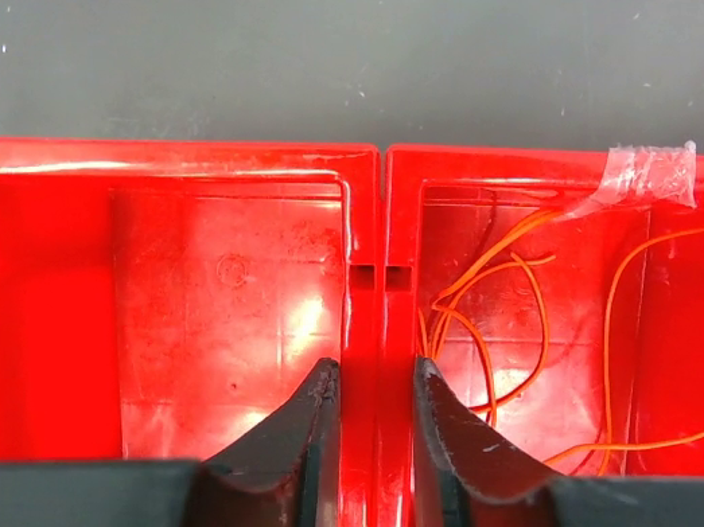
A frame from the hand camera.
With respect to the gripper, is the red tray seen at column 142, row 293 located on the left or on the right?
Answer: left
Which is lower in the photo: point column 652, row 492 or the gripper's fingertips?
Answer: point column 652, row 492
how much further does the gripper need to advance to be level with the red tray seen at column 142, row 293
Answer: about 62 mm
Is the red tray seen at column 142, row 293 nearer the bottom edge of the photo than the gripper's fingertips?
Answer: no
